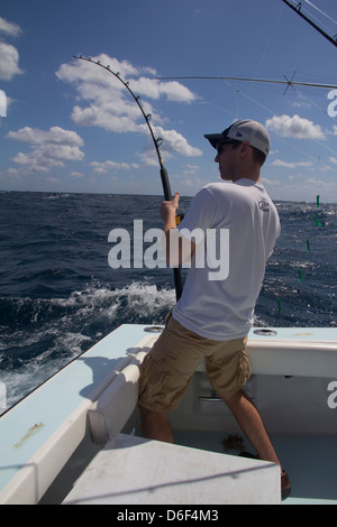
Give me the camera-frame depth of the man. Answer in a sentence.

I'd say 1.87 m.

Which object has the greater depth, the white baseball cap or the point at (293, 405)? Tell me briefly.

The point at (293, 405), I'd say.

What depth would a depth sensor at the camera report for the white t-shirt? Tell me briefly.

Around 1.85 m.

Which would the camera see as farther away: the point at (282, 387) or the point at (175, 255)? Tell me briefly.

Probably the point at (282, 387).

